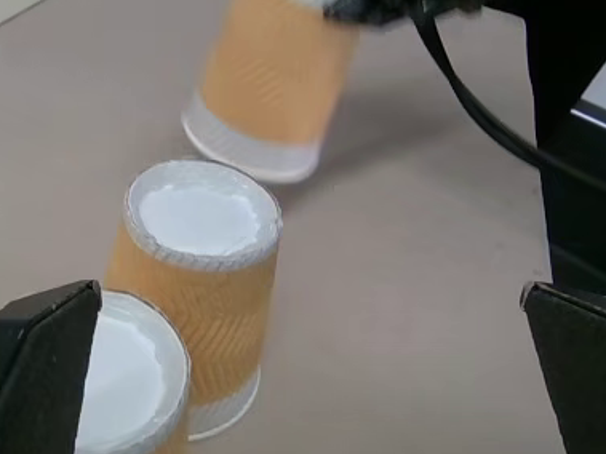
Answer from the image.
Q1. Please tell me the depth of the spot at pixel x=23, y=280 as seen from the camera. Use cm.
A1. Roughly 26.7 cm

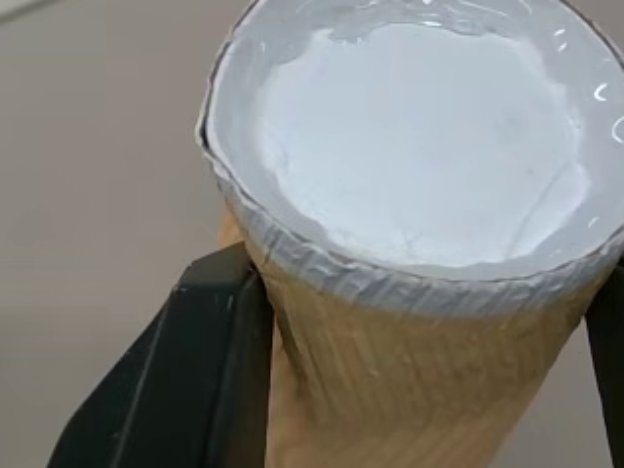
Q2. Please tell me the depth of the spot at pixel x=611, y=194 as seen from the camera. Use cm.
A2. Roughly 8.5 cm

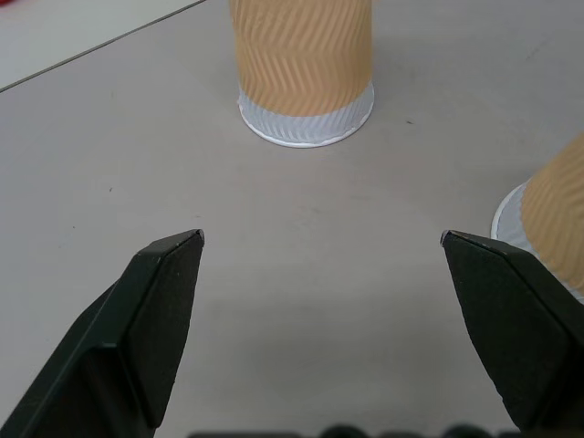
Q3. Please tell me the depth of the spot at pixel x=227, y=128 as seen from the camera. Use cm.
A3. Roughly 19.3 cm

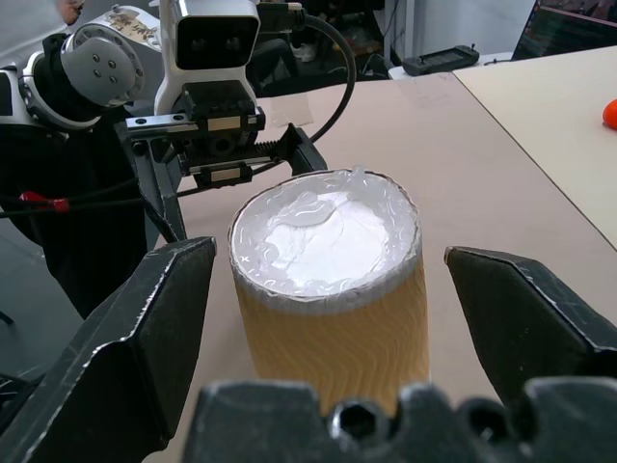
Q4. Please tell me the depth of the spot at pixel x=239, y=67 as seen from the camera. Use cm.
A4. Roughly 21.5 cm

